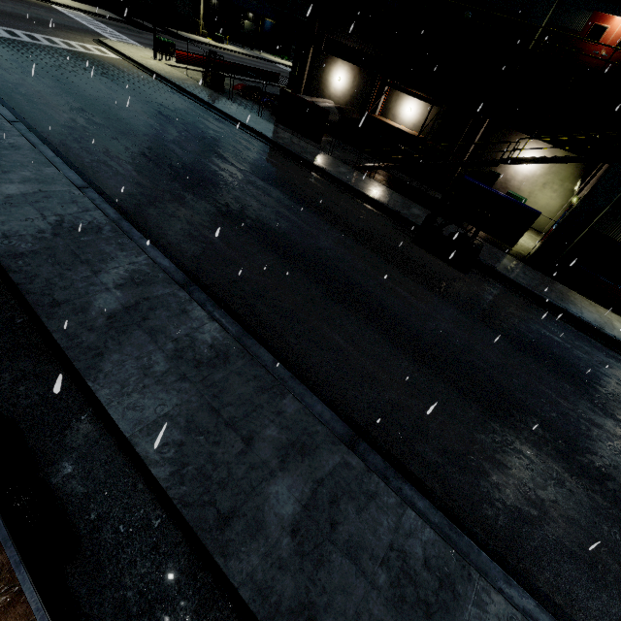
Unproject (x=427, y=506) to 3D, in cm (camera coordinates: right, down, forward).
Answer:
(192, 320, 509)

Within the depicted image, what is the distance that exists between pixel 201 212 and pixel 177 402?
7.23m

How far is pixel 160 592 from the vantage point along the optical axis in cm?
385

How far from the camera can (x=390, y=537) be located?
15.1ft

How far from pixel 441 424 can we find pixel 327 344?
9.98 feet

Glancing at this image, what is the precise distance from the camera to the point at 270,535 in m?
4.21

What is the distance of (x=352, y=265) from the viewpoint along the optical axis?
10.8 m

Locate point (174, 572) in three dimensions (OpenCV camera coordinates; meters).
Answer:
(-1.76, 3.39, 4.01)

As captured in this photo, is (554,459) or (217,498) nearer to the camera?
(217,498)

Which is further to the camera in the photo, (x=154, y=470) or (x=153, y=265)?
(x=153, y=265)

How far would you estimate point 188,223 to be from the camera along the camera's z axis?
31.8 ft

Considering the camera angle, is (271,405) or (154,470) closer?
(154,470)

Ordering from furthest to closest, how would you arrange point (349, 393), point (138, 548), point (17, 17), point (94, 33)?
point (94, 33) → point (17, 17) → point (349, 393) → point (138, 548)

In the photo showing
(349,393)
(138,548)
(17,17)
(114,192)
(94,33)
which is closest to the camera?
(138,548)

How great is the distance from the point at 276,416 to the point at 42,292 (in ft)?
16.7

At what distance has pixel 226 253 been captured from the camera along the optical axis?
359 inches

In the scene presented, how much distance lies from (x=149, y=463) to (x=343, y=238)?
9.81 metres

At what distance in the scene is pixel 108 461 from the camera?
4.69 m

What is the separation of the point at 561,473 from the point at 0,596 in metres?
9.08

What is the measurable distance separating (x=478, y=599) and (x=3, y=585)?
549 centimetres

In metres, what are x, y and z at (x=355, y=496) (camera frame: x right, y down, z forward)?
(0.71, 2.93, 4.89)

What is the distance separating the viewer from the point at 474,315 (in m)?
10.6

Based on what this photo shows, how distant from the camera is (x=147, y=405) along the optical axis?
500 cm
